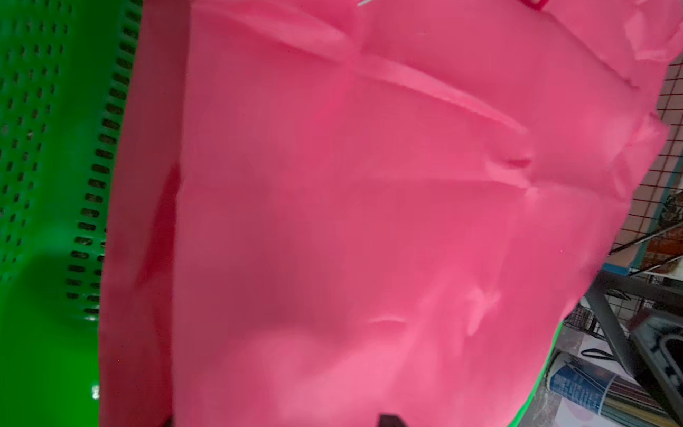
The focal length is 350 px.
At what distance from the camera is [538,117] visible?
0.489ft

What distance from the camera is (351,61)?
10.3 centimetres

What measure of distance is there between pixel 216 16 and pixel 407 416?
14.2 centimetres

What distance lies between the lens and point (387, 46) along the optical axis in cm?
10.9

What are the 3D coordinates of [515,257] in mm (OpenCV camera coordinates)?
(71, 18, 163)

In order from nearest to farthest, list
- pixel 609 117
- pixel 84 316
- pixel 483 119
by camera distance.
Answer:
pixel 483 119 < pixel 84 316 < pixel 609 117

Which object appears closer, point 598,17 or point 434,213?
point 434,213

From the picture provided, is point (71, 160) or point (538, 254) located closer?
point (71, 160)

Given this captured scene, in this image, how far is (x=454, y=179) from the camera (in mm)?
128

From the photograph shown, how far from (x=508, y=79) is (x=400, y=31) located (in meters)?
0.048

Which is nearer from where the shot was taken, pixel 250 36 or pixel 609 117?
pixel 250 36

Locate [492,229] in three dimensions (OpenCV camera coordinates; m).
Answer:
(0.055, 0.006, 0.144)

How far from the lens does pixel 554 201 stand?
0.169m

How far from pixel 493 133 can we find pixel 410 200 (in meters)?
0.041

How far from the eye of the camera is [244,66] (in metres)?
0.086

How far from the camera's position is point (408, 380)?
13.5 centimetres

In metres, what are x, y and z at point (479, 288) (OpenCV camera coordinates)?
(0.053, 0.028, 0.149)

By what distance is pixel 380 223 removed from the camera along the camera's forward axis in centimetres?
11.4

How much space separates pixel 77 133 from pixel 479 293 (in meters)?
0.182

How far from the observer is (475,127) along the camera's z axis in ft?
0.427

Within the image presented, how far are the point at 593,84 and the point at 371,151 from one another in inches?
4.57

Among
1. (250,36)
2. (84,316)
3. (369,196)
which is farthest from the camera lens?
(84,316)

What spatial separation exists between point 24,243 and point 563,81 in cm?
22.5
